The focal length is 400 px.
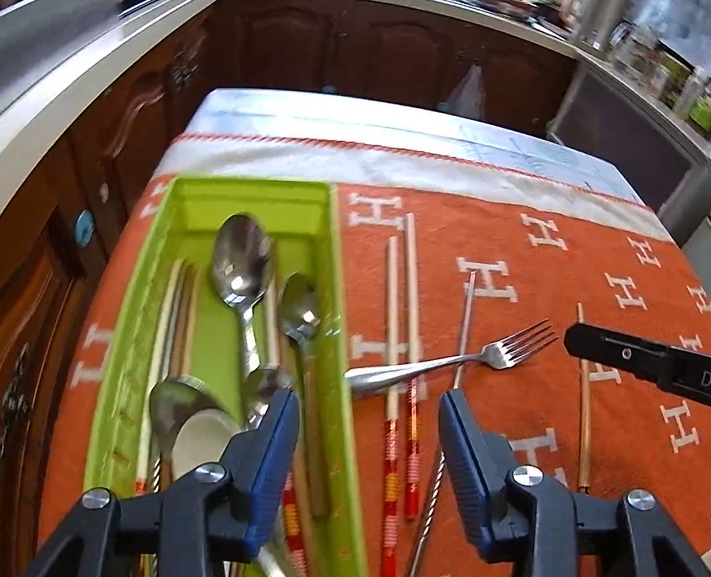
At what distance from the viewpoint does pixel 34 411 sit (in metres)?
0.25

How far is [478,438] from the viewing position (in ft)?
0.30

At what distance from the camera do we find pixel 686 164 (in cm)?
63.9

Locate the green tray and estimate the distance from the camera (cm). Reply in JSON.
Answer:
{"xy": [346, 513], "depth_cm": 14.1}

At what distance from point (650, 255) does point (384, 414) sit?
16.24 inches

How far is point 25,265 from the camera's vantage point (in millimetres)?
252

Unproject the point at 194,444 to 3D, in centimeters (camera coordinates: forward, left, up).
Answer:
(16.5, 7.7, -7.3)

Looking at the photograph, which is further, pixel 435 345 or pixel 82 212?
pixel 82 212

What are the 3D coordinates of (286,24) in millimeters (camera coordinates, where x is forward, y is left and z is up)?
(895, 193, 727)

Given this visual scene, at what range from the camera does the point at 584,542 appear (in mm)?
60

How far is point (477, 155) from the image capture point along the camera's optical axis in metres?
0.45

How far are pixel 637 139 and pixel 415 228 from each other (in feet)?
2.96

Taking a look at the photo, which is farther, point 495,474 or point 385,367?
point 385,367

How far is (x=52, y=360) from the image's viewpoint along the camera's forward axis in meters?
0.29

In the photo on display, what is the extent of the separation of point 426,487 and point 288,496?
0.243ft

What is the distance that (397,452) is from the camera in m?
0.20

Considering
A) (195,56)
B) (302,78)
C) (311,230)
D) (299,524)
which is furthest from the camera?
(302,78)

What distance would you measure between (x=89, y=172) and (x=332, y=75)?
870mm
